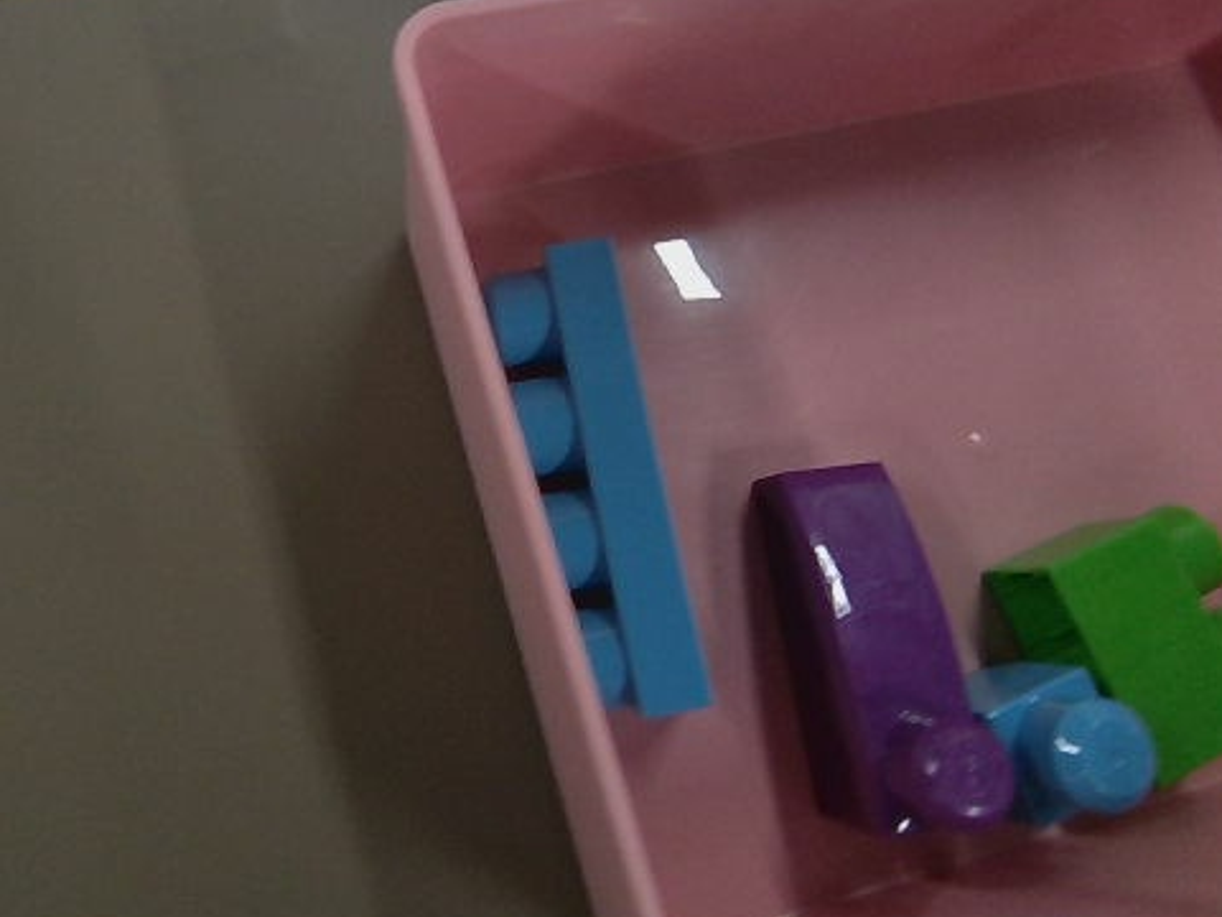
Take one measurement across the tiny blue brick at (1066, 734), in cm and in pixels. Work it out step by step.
Actual size ≈ 4.0 cm
Opposite edges: (1037, 664), (1097, 810)
Size in the image = √((1097 - 1037)² + (810 - 664)²) = 158 px
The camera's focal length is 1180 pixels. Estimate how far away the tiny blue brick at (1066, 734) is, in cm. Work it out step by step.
Distance from the camera = focal length × actual size / size in the image = 1180 × 4.0 / 158 = 29.9 cm
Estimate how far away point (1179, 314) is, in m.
0.378
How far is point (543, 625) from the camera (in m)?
0.262
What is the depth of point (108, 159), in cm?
35.3
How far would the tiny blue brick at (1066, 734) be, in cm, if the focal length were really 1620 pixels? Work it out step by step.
Distance from the camera = focal length × actual size / size in the image = 1620 × 4.0 / 158 = 41.0 cm
